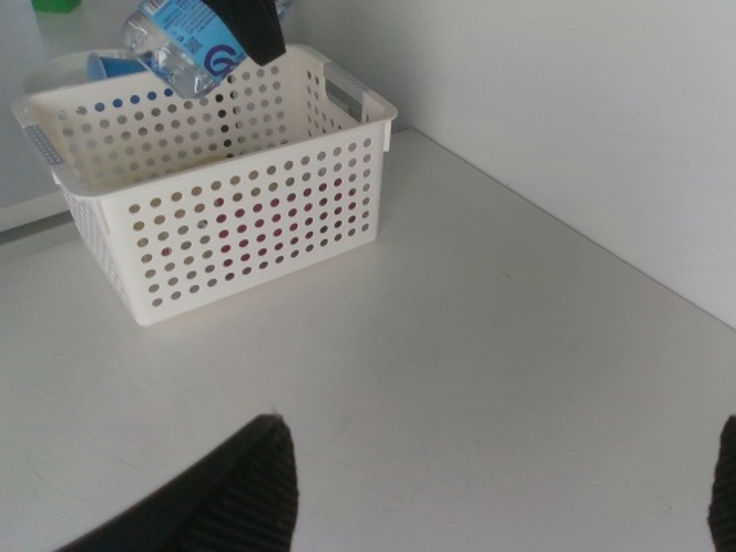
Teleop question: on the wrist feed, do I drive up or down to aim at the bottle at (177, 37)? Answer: Up
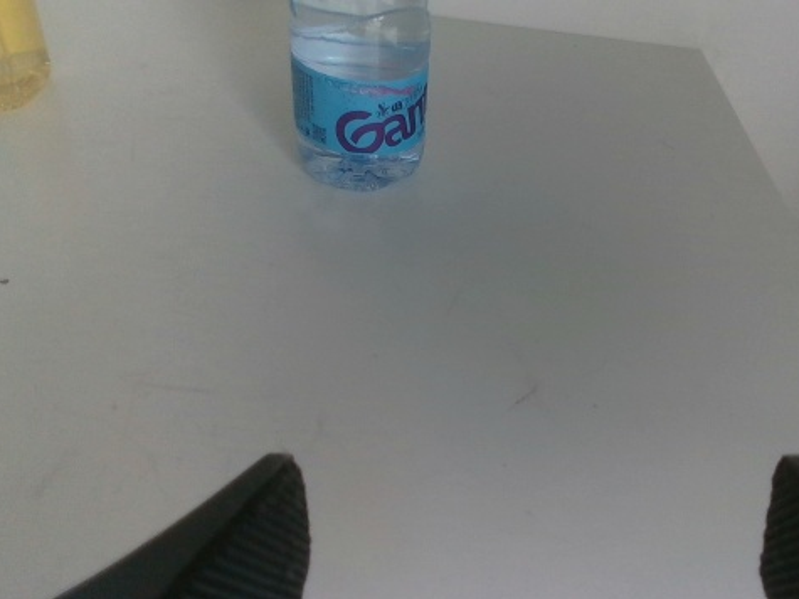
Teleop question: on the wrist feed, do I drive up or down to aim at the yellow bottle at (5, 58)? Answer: Up
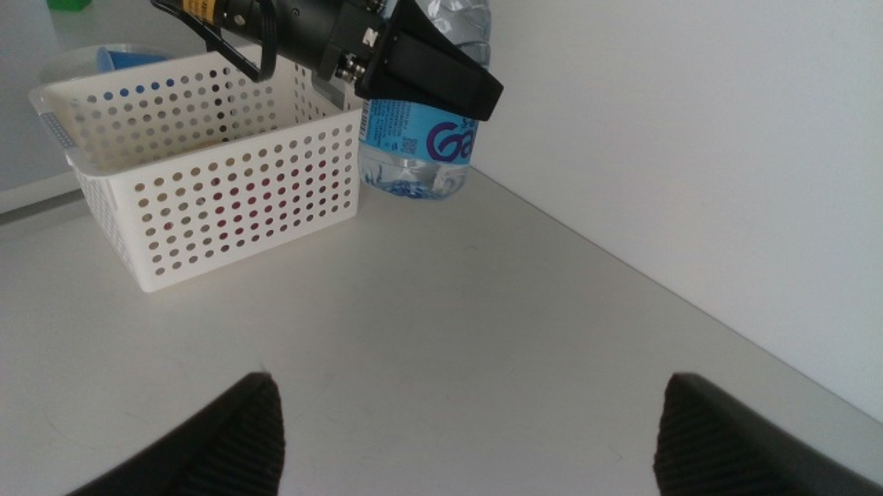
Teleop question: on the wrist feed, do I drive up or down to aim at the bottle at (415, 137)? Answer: Up
